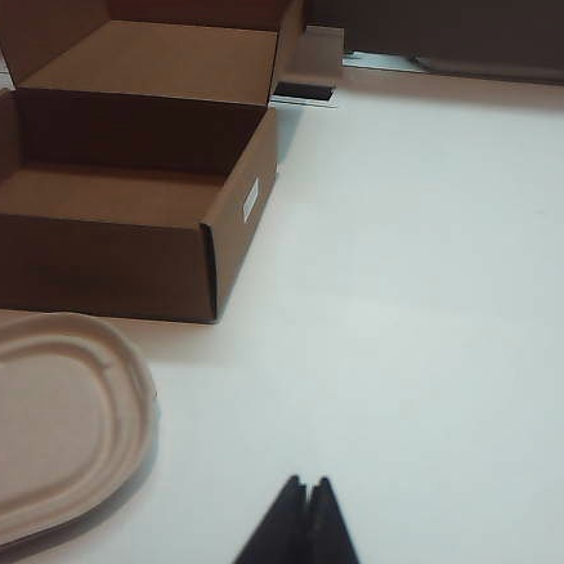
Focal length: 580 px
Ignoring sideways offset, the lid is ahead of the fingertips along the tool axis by 12.3 cm.
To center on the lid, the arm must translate left.
